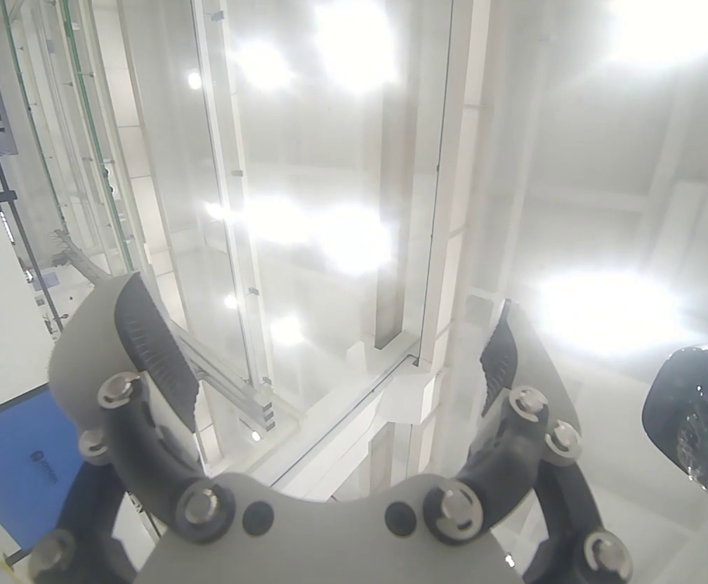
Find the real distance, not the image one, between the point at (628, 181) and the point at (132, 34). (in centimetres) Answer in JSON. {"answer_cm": 874.7}
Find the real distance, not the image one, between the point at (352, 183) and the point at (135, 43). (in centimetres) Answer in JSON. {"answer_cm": 466.0}
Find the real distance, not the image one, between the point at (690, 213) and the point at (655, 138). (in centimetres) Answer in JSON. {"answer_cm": 131.4}
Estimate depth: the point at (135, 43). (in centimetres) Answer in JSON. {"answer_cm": 547.8}
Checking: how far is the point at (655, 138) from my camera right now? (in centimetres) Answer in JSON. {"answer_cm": 472.4}
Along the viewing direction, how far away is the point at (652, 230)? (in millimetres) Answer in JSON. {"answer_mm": 5479}
